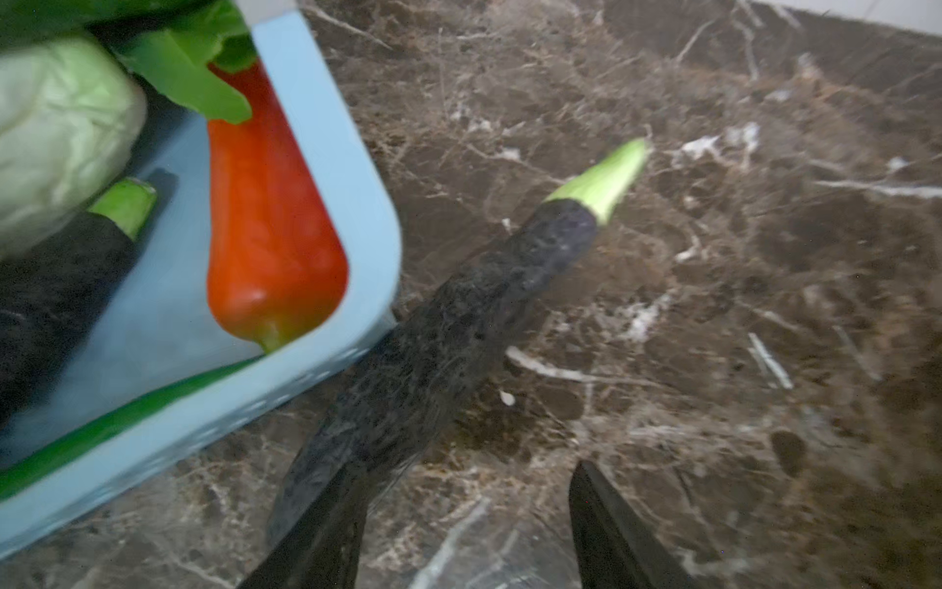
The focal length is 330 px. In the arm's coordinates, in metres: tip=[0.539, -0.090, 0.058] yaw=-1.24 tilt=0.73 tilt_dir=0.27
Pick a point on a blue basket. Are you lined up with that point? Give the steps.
Blue basket: at (158, 340)
Where the gripper would land if it went straight down: (459, 458)
Gap right in the image ≈ -0.117 m
Gap up in the image ≈ 0.043 m
Image right, in the arm's axes = (cos(yaw), sin(yaw)) = (cos(-1.24), sin(-1.24)) = (0.325, -0.946)
Image up, in the arm's axes = (-sin(yaw), cos(yaw)) = (0.946, 0.325)
Move = gap right × image right + gap up × image up = -0.117 × (0.325, -0.946) + 0.043 × (0.946, 0.325) = (0.003, 0.125) m
Target = tip + move = (0.539, -0.090) + (0.003, 0.125) = (0.542, 0.035) m
Length of the move = √(0.003² + 0.125²) = 0.125 m
Lined up (within 0.02 m)? 0.125 ≥ 0.02, so no
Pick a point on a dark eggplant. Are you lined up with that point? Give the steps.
Dark eggplant: at (387, 440)
Where the gripper would land if it went straight down: (459, 458)
Gap right in the image ≈ -0.024 m
Gap up in the image ≈ 0.010 m
Image right, in the arm's axes = (cos(yaw), sin(yaw)) = (cos(-1.24), sin(-1.24)) = (0.325, -0.946)
Image up, in the arm's axes = (-sin(yaw), cos(yaw)) = (0.946, 0.325)
Move = gap right × image right + gap up × image up = -0.024 × (0.325, -0.946) + 0.010 × (0.946, 0.325) = (0.002, 0.026) m
Target = tip + move = (0.539, -0.090) + (0.002, 0.026) = (0.541, -0.064) m
Length of the move = √(0.002² + 0.026²) = 0.026 m
Lined up (within 0.02 m)? 0.026 ≥ 0.02, so no
